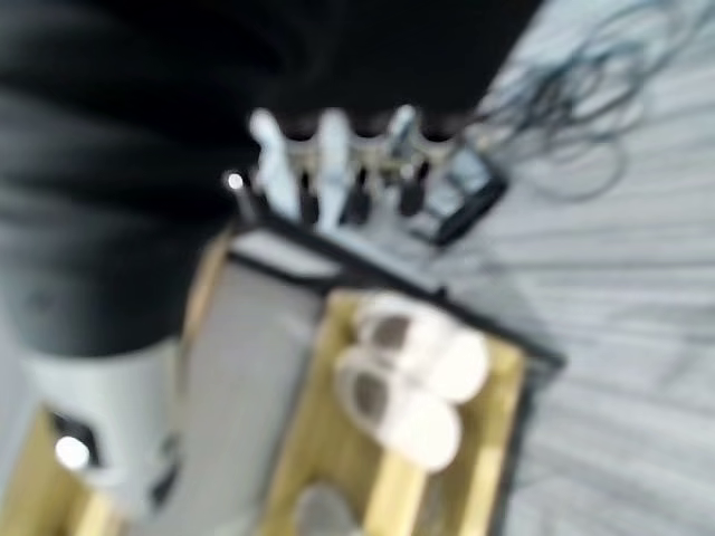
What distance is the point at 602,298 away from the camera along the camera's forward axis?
2.188 feet

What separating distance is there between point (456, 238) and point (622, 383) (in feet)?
1.759

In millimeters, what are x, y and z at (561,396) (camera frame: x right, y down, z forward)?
(411, 209, 660)

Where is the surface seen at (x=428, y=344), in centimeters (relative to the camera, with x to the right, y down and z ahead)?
(12.7, 8.7, 51.2)

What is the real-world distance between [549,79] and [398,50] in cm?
114.6

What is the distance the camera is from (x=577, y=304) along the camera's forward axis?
0.699 meters

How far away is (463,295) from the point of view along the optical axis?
926 millimetres

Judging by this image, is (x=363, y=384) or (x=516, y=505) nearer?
(x=363, y=384)

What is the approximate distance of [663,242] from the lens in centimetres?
62.5

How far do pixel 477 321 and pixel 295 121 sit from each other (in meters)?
0.459

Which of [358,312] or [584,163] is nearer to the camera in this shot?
[358,312]

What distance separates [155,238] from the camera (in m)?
0.083

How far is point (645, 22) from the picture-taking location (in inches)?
30.75

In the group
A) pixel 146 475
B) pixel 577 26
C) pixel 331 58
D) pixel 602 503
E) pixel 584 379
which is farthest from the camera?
pixel 577 26

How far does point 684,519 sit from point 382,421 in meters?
0.439

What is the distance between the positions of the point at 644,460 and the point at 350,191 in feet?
2.228

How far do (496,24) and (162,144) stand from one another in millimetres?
69

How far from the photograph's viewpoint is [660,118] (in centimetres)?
70.1

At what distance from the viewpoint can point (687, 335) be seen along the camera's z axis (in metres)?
0.551

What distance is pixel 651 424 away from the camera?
0.545m

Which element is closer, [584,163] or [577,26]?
[584,163]

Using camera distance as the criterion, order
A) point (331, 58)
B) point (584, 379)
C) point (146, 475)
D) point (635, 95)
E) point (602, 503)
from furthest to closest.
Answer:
point (635, 95) → point (584, 379) → point (602, 503) → point (146, 475) → point (331, 58)

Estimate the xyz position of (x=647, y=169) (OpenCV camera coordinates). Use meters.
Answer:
(0.599, -0.226, 0.688)
